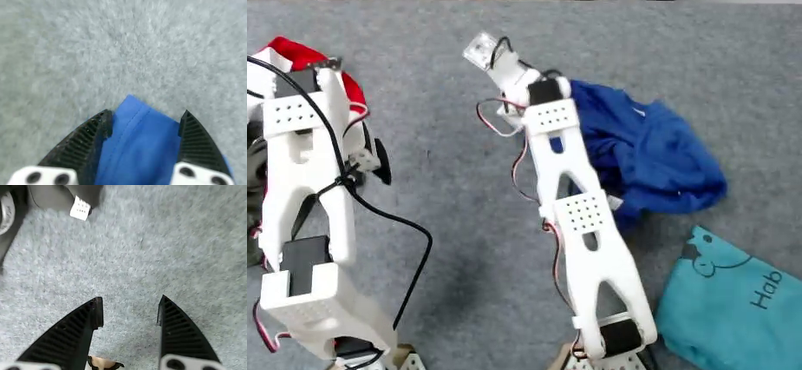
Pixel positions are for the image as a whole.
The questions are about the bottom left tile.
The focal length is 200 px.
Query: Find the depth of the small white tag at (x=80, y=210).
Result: Approximately 14.8 cm.
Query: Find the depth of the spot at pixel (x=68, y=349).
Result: Approximately 8.8 cm.
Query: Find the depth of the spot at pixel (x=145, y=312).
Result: Approximately 23.4 cm.
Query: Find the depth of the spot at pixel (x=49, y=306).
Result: Approximately 22.5 cm.
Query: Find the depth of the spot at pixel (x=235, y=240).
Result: Approximately 19.0 cm.
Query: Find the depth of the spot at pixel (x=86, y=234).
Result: Approximately 18.1 cm.
